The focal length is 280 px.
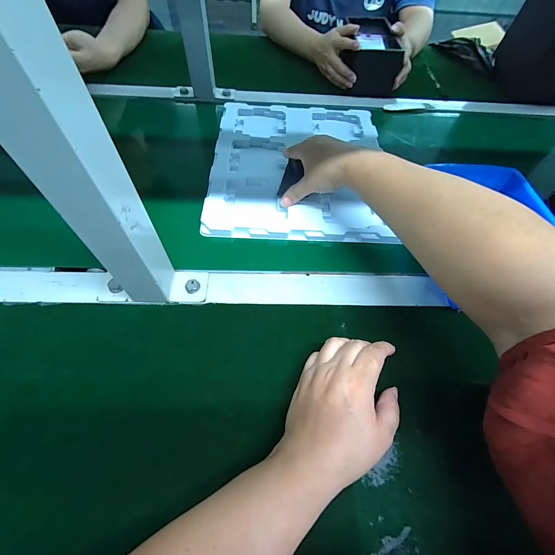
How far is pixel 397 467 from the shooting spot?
0.789 ft

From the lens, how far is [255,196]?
0.414m

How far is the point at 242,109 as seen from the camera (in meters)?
0.529

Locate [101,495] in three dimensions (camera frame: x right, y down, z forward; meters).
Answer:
(-0.141, 0.175, 0.224)

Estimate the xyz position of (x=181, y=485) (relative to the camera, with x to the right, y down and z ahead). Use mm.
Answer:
(-78, 169, 226)

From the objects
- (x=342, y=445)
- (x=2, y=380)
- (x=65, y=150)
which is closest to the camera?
(x=65, y=150)

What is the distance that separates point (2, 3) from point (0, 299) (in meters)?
0.303

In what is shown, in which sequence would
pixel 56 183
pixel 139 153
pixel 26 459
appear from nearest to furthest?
pixel 56 183
pixel 26 459
pixel 139 153

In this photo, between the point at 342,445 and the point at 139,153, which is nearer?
the point at 342,445

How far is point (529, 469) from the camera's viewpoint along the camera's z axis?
0.154 metres

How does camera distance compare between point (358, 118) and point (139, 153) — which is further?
point (139, 153)

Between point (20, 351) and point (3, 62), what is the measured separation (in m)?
0.266

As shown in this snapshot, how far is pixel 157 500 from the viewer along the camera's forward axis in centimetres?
22.1

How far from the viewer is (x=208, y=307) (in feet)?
1.027

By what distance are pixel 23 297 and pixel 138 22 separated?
0.710 m

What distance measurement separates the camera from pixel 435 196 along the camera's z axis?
0.220 m

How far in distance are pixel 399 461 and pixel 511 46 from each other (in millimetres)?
899

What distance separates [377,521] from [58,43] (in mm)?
374

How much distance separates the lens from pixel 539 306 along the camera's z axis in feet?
0.538

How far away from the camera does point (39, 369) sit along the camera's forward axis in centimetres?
27.1

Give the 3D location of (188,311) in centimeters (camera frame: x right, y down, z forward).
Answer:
(-9.9, 3.9, 31.2)

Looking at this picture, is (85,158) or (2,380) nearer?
(85,158)

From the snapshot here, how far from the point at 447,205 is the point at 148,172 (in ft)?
3.840
